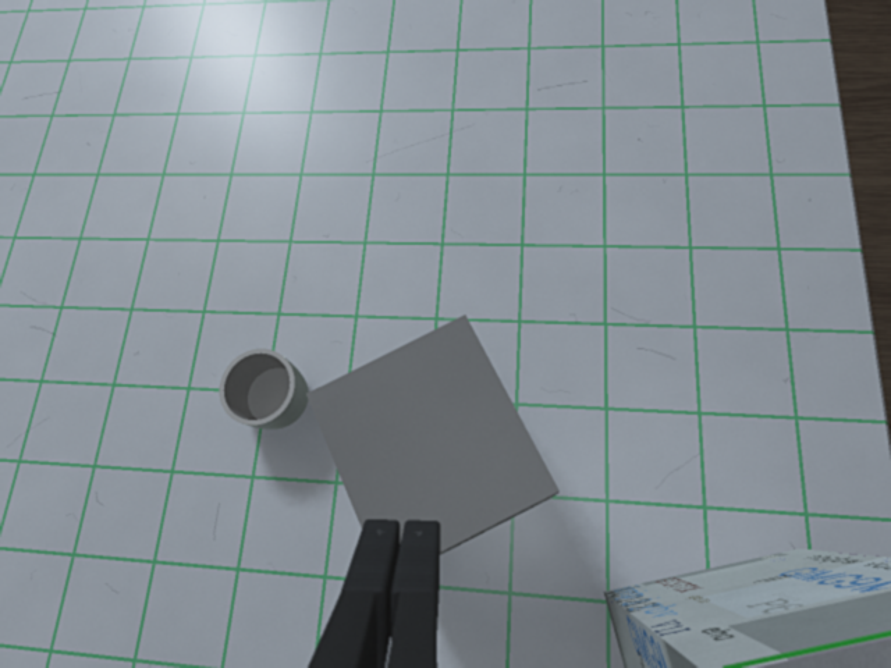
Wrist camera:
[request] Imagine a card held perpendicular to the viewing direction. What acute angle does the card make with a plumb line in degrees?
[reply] 71 deg
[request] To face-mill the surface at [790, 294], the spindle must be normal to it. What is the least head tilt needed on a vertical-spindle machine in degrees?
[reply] 0 deg
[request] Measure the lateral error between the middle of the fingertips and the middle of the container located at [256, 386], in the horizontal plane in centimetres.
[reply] 10.0 centimetres
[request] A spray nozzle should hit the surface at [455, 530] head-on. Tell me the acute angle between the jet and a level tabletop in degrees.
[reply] 90 deg
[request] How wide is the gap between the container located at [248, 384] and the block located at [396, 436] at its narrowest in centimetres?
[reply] 1.7 centimetres
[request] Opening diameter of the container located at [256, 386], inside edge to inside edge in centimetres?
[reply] 2.8 centimetres
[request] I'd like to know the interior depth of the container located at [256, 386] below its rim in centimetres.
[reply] 2.0 centimetres
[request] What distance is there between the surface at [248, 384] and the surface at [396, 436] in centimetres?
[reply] 9.5 centimetres
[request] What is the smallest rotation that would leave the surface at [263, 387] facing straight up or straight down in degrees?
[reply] 0 deg
